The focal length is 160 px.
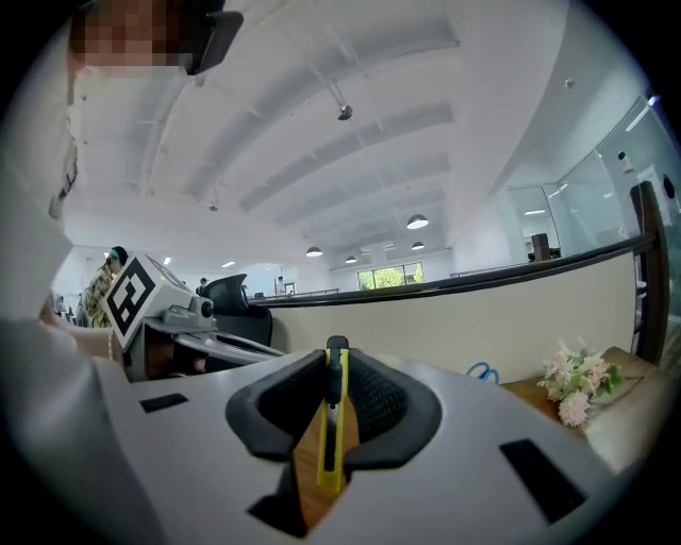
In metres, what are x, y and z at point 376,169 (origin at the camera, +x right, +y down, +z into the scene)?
(0.821, -2.226, 3.167)

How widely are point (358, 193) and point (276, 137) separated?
2.299 metres

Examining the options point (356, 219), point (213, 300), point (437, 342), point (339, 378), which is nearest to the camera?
point (339, 378)

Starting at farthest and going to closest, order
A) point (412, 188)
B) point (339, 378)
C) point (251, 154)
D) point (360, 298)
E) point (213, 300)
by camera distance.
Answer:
point (412, 188) → point (251, 154) → point (213, 300) → point (360, 298) → point (339, 378)

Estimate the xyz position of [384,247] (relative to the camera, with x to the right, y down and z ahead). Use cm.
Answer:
(160.4, -81.0, 549.1)

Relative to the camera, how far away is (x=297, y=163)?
2.873 m

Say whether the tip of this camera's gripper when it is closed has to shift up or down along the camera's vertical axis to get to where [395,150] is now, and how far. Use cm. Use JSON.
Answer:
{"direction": "up", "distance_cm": 245.5}

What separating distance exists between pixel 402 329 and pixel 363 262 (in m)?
5.237

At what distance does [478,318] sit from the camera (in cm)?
32.9

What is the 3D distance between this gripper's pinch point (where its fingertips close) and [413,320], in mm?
381

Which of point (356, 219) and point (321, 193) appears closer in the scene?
point (321, 193)

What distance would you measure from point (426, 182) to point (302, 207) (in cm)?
330.0

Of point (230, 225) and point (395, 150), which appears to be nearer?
point (395, 150)

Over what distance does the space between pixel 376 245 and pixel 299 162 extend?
3681 millimetres

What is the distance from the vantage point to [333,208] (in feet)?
14.315

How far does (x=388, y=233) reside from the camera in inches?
208.71

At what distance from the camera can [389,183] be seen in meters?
3.548

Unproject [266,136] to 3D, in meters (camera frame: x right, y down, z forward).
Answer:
(-1.236, -2.288, 2.141)

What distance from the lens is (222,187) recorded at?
9.634 ft

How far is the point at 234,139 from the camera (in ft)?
6.590

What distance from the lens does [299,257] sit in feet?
18.282

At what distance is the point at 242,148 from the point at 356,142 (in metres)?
2.109

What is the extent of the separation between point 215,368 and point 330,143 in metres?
3.432

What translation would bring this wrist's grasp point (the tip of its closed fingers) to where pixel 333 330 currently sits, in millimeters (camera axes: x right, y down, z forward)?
(-11, 150, 418)

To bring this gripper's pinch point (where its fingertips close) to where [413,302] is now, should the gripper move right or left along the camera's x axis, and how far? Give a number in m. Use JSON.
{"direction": "right", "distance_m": 0.213}

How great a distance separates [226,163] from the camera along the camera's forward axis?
239.7 cm

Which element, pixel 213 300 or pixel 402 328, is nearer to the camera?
pixel 402 328
